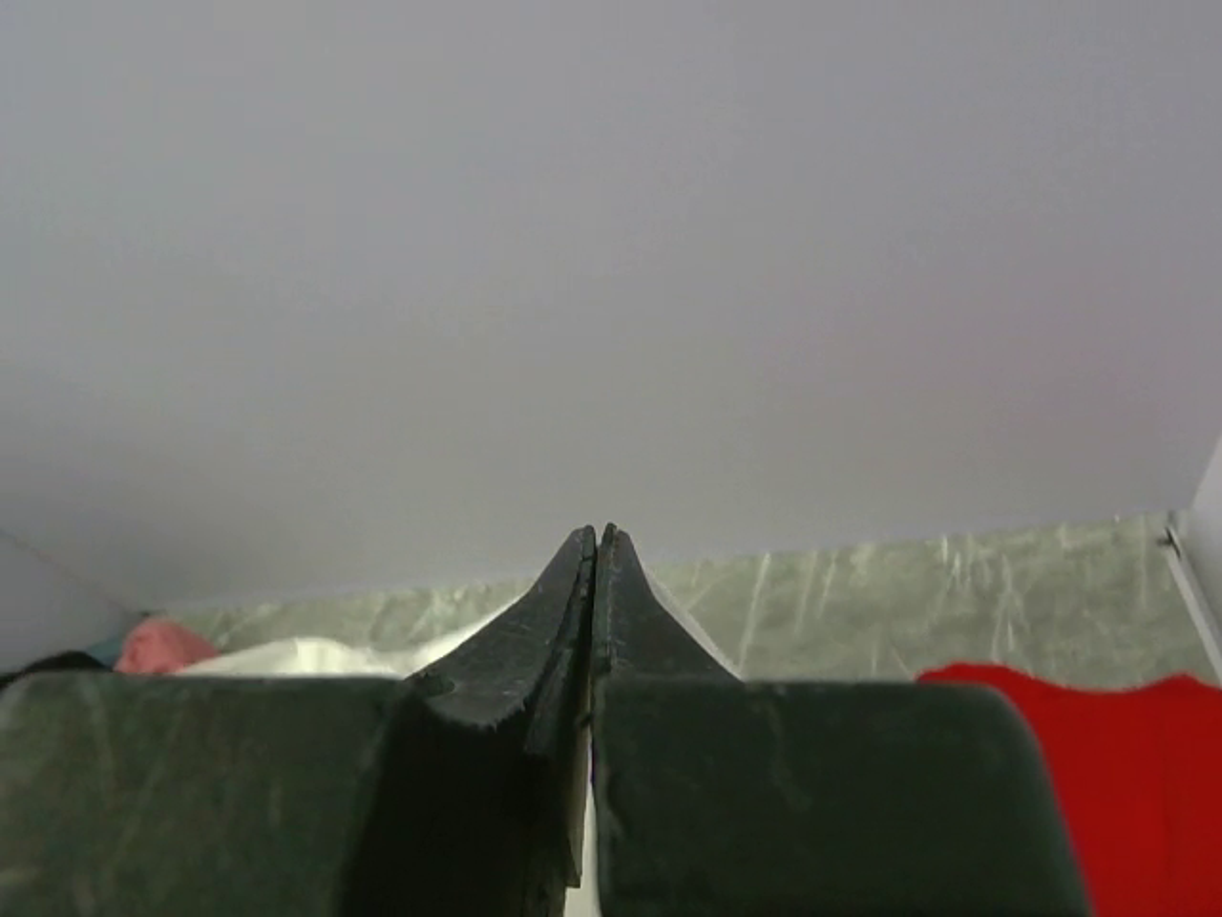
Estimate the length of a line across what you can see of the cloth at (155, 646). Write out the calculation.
Physical size: about 9.2 cm
Edges: (123, 646), (212, 646)
Size in the image = 212 - 123 = 89 px
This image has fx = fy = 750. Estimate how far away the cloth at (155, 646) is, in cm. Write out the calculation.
Distance = focal length * physical size / size in the image = 750 * 9.2 / 89 = 77.5 cm
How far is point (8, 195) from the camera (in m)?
0.479
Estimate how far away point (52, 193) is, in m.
0.475
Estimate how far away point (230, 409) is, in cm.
63.0
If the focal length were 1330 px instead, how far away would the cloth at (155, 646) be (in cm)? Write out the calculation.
Distance = focal length * physical size / size in the image = 1330 * 9.2 / 89 = 137.5 cm
